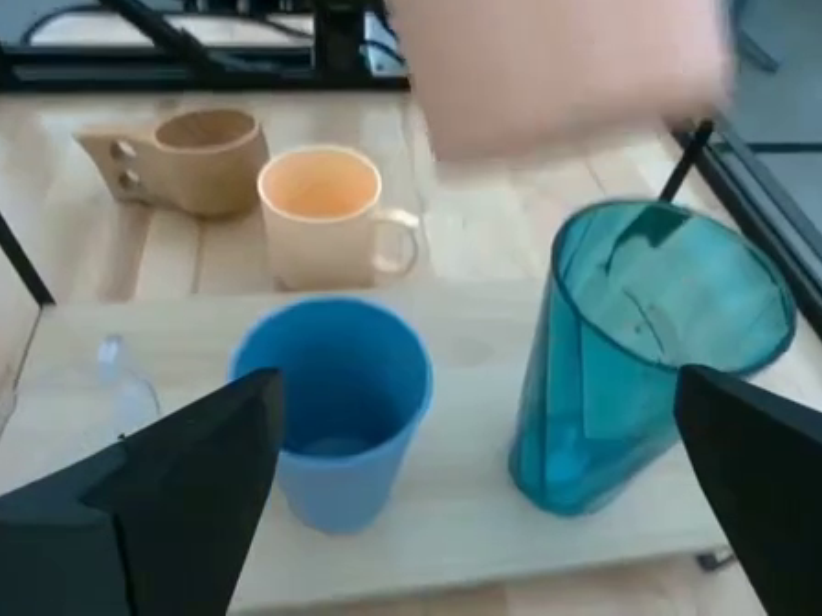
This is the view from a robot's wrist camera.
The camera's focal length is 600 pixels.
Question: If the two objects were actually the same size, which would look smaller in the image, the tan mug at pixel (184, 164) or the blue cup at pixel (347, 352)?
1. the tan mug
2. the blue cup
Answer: 1. the tan mug

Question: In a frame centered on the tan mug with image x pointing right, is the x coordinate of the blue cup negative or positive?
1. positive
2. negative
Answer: 1. positive

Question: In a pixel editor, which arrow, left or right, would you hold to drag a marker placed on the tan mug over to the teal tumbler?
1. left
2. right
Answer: 2. right

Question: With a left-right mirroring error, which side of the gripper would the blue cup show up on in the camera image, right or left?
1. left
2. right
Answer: 2. right

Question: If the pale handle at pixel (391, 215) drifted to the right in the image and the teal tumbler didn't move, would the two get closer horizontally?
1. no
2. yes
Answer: 2. yes

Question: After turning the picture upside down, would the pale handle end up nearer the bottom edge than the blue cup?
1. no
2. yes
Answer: 2. yes

